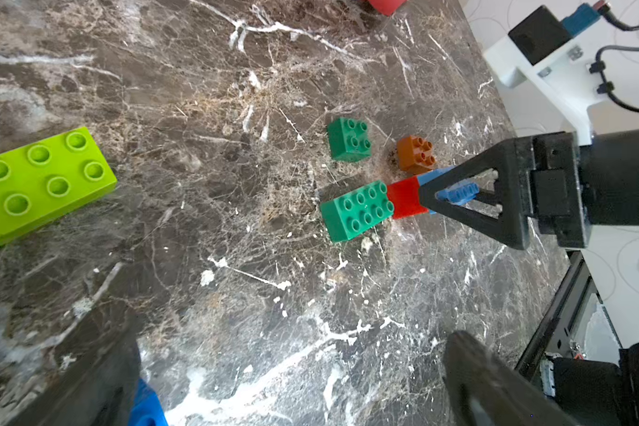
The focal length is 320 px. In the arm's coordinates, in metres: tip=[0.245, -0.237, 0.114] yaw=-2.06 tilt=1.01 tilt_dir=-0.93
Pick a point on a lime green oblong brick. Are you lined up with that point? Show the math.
Lime green oblong brick: pixel (16, 190)
Where the gripper would land, going straight down: (180, 332)
Error right in the image ≈ -0.085 m
Error up in the image ≈ 0.056 m
Image right, in the arm's axes = (cos(yaw), sin(yaw)) = (cos(-2.06), sin(-2.06)) = (-0.470, -0.883)
Image up, in the arm's axes = (-sin(yaw), cos(yaw)) = (0.883, -0.470)
Move = error right * image right + error up * image up = -0.085 * (-0.470, -0.883) + 0.056 * (0.883, -0.470) = (0.089, 0.049) m
Target = tip + move = (0.245, -0.237) + (0.089, 0.049) = (0.334, -0.188) m
Distance to move = sqrt(0.089^2 + 0.049^2) = 0.102 m
Lined up (within 0.02 m)? 0.102 >= 0.02, so no
